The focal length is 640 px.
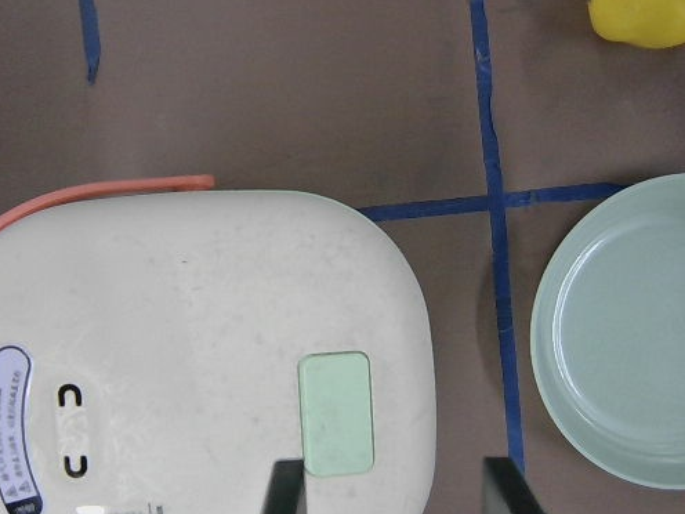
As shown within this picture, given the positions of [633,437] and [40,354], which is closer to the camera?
[40,354]

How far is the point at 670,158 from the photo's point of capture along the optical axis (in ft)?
1.353

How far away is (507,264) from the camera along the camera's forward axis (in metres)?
0.415

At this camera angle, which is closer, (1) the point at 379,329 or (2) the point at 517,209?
(1) the point at 379,329

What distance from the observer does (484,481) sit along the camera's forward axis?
155 millimetres

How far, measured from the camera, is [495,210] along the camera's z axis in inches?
16.24

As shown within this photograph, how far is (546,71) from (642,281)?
149mm

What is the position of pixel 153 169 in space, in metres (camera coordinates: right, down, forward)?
(-0.119, -0.055, 0.405)

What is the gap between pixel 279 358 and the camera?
0.229 meters

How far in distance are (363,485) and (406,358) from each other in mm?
49

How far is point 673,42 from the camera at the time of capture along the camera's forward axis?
37.7cm

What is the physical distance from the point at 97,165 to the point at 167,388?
225 mm

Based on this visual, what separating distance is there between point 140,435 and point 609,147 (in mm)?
334

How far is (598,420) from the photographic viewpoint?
16.19 inches

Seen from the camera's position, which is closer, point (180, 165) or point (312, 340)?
point (312, 340)

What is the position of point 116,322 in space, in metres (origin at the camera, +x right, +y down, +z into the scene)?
(-0.080, 0.023, 0.227)

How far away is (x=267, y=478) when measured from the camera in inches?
9.13

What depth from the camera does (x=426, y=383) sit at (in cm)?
24.1

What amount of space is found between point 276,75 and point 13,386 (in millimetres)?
250

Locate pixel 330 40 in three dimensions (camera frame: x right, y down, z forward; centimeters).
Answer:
(-0.7, -13.6, 40.3)

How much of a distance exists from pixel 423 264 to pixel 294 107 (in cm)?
13.0
